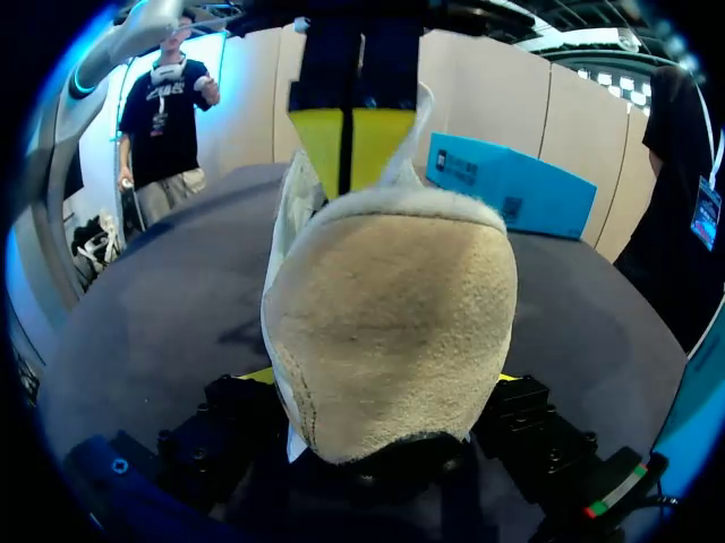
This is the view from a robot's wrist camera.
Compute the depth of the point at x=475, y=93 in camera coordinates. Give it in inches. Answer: Around 50.4 inches.
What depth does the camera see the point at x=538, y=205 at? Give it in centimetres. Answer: Around 35.0 centimetres.
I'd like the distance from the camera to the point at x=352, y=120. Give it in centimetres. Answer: Around 7.0 centimetres.
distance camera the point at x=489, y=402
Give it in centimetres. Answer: Around 7.0 centimetres.
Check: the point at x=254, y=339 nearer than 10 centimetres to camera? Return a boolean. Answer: False
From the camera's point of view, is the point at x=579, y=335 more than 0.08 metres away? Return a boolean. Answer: True
